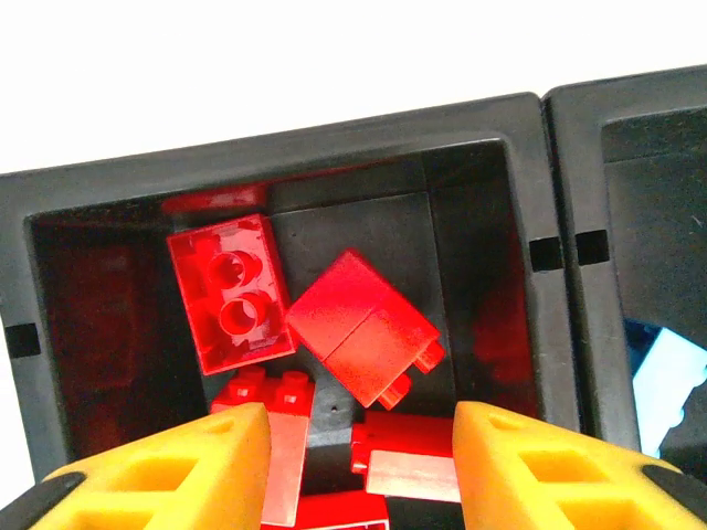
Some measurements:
A point one quarter of the way from the red lego at (x=359, y=326) toward the light blue lego at (x=674, y=367) lies on which side of the red lego at (x=359, y=326), left or right?

right

Once the picture is given a quarter turn to the left, is the light blue lego at (x=674, y=367) positioned lower or higher than the red lego at (x=359, y=326)?

higher

